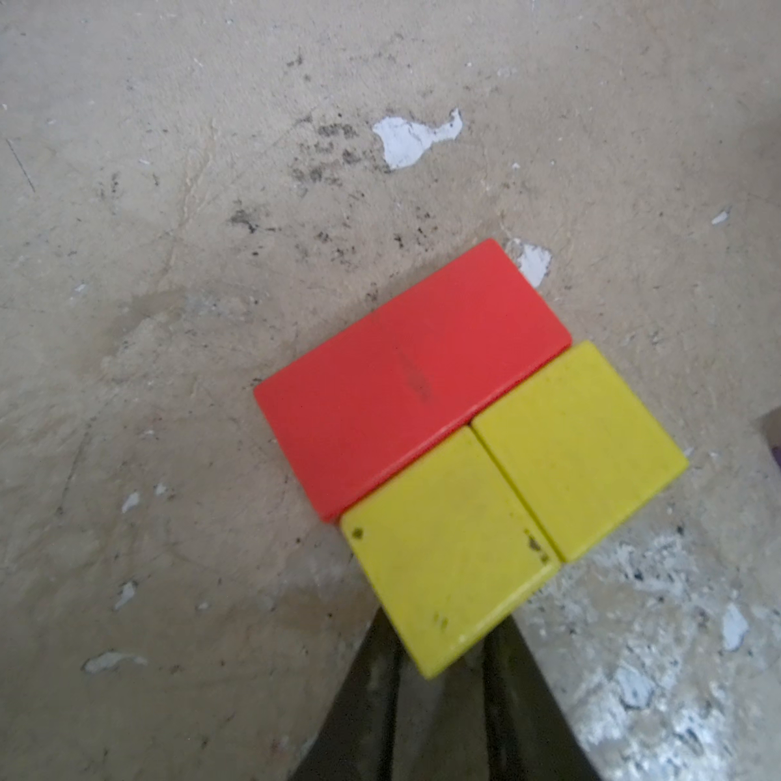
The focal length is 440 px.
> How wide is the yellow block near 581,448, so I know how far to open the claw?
That'd be about 30mm.
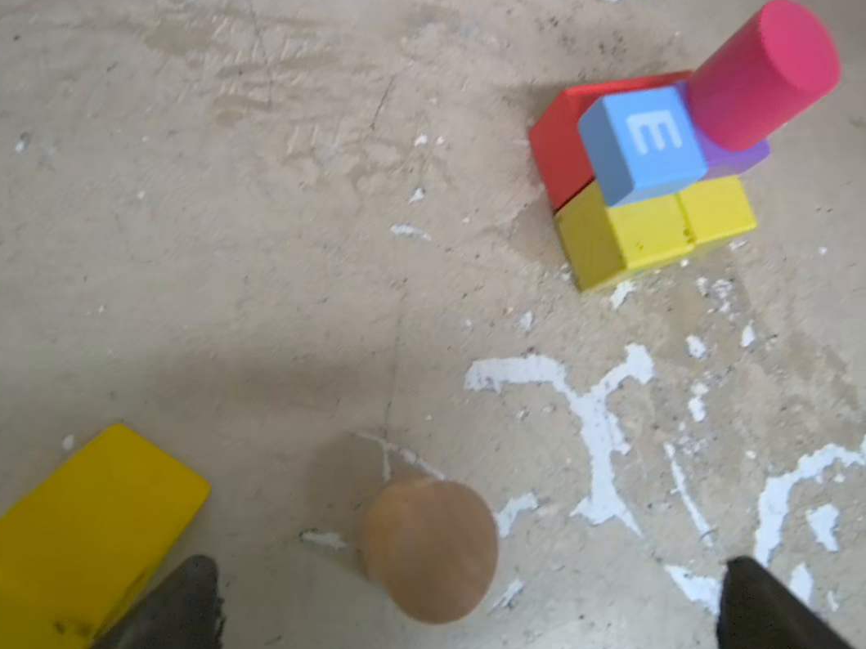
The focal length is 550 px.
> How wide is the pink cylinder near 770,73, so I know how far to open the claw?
That'd be about 28mm.
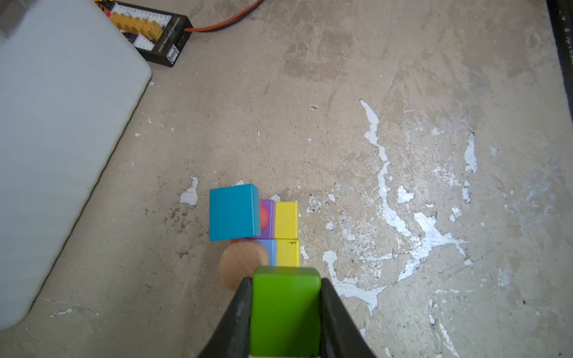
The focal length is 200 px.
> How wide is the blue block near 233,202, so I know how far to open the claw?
That'd be about 30mm.
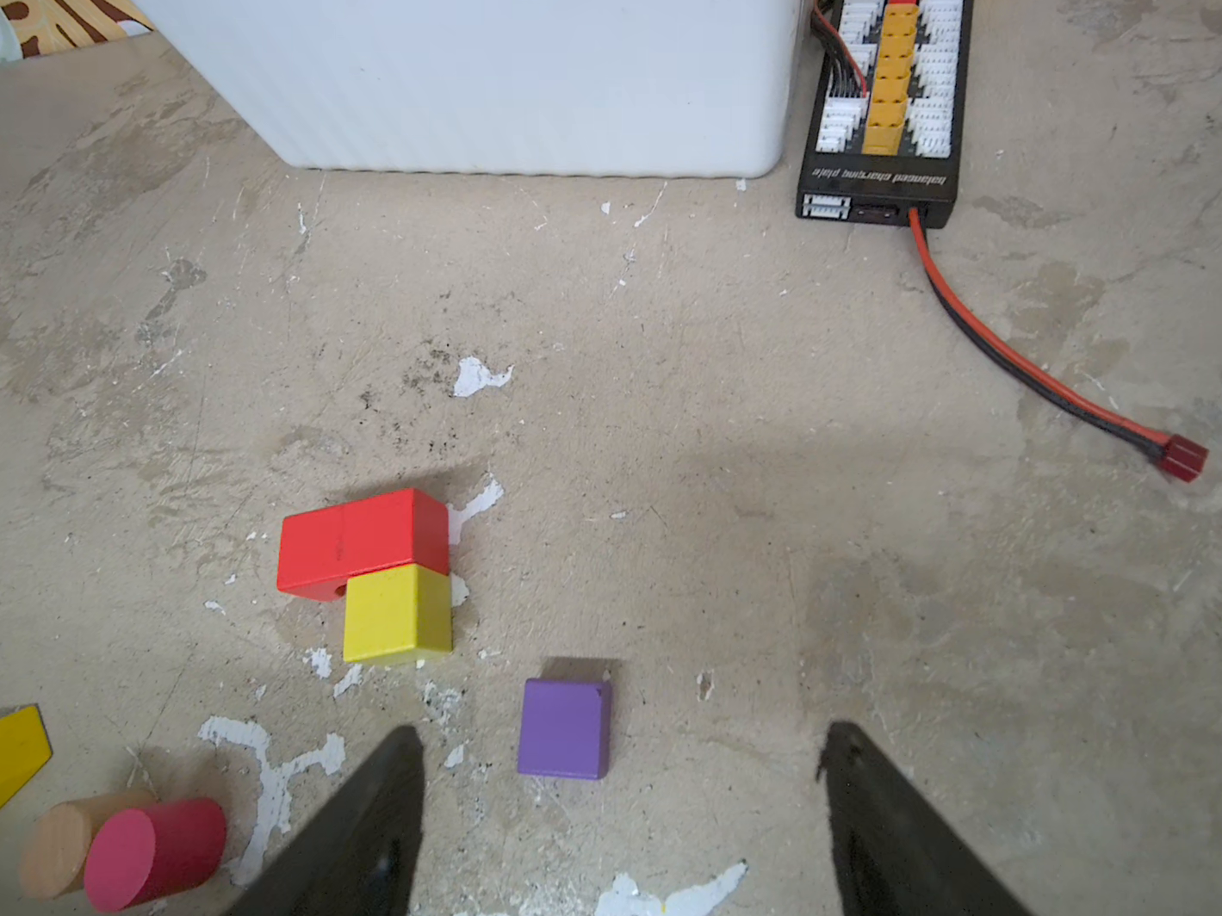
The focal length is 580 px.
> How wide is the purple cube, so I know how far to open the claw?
That'd be about 32mm.
